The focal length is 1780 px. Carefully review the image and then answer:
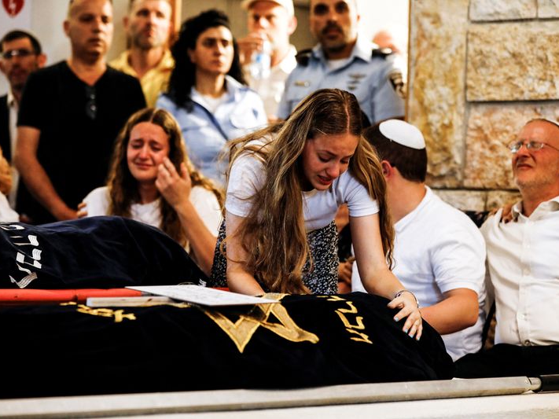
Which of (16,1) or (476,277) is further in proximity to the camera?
(16,1)

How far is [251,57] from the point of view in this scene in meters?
8.74

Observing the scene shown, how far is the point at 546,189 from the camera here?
5910mm

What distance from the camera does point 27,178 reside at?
763 cm

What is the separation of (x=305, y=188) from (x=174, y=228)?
1912 mm

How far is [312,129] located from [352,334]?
2.92ft

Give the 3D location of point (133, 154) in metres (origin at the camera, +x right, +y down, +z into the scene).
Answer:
(-0.54, -0.21, 6.62)

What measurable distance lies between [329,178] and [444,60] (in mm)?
2702

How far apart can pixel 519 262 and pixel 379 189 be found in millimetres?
1290

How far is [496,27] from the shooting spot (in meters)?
6.79

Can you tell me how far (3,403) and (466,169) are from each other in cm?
429

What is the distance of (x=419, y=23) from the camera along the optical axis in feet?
23.1

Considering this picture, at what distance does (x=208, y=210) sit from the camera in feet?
21.3

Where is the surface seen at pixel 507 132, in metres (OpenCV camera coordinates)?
(0.88, -0.30, 6.82)

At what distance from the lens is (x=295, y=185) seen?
14.2ft

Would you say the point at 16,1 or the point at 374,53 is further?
the point at 16,1

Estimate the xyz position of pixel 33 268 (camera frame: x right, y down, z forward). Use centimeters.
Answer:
(-55, 13, 401)

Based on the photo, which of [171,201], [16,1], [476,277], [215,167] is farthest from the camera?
[16,1]

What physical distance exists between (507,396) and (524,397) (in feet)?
0.11

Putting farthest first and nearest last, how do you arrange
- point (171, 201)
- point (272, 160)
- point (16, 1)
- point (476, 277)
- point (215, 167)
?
point (16, 1), point (215, 167), point (171, 201), point (476, 277), point (272, 160)

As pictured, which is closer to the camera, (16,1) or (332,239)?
(332,239)

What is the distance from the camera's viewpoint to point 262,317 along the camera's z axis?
11.2 feet

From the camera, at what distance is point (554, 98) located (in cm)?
664
